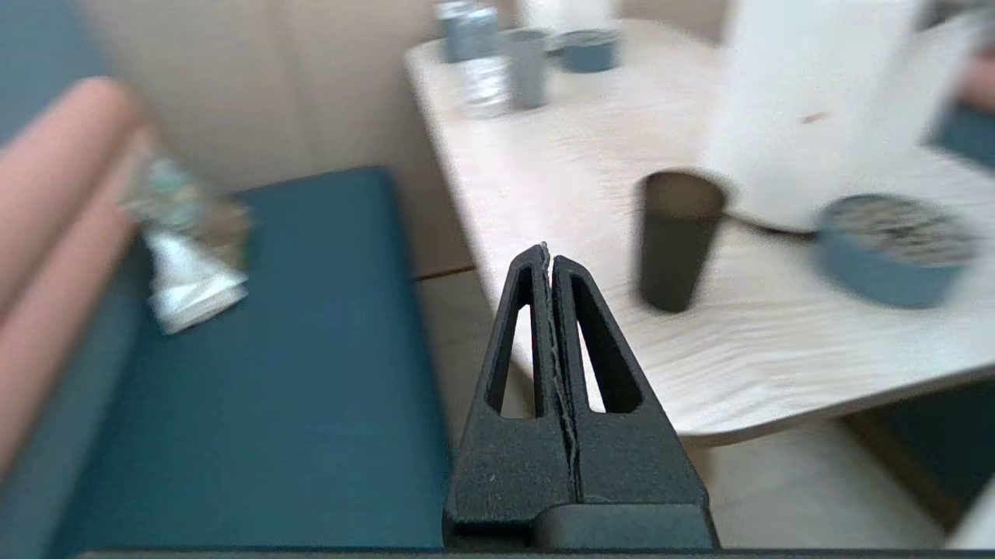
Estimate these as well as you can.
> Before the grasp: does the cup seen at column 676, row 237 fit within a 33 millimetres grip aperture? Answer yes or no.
No.
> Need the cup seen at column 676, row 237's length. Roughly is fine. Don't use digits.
One hundred thirty millimetres.
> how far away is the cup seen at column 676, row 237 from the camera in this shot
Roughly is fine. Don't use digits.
Four hundred fourteen millimetres.
